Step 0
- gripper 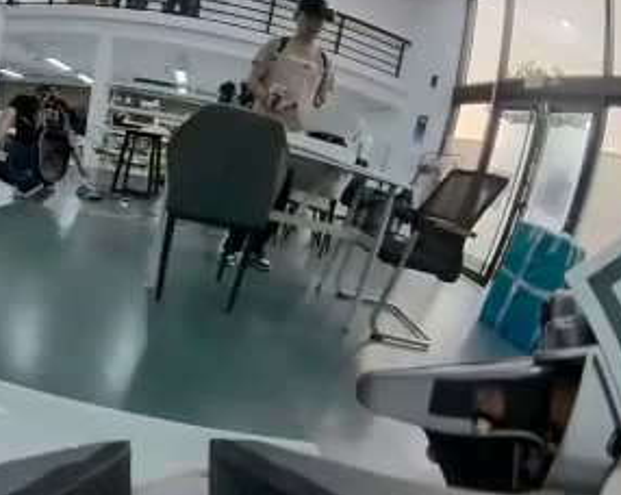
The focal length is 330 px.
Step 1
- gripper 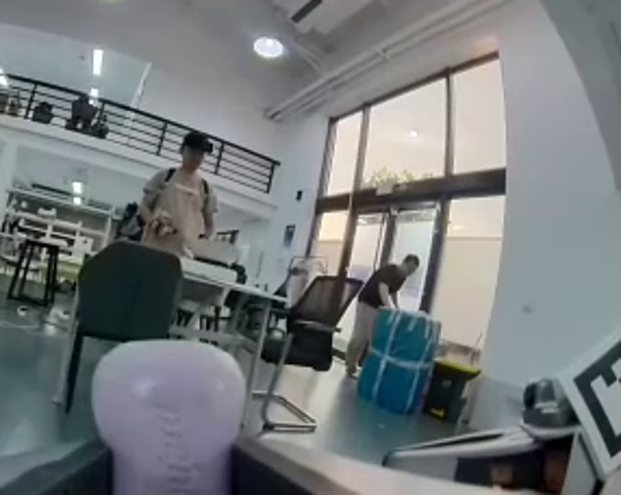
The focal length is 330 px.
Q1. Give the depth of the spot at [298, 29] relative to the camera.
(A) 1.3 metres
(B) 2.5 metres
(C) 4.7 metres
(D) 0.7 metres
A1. (C) 4.7 metres

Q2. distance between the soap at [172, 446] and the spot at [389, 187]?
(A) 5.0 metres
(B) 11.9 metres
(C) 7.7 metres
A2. (A) 5.0 metres

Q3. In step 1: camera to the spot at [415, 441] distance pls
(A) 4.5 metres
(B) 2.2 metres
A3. (B) 2.2 metres

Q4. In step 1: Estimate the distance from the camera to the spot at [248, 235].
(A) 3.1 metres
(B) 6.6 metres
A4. (B) 6.6 metres

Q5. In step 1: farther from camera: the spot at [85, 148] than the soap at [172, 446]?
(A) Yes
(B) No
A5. (A) Yes

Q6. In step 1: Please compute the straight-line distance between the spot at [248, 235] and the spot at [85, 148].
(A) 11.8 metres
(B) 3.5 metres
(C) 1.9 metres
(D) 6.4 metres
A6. (B) 3.5 metres

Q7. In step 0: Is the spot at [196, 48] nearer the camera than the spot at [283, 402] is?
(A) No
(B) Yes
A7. (A) No

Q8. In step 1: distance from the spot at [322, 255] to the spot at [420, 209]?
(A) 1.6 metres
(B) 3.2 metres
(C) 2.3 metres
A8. (A) 1.6 metres

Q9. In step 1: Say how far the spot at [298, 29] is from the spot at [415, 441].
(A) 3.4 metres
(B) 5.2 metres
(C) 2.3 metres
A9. (B) 5.2 metres

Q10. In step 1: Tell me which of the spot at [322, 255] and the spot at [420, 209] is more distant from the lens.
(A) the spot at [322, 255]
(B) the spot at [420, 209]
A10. (A) the spot at [322, 255]

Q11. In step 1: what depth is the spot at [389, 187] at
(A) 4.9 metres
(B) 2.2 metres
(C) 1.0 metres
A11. (A) 4.9 metres

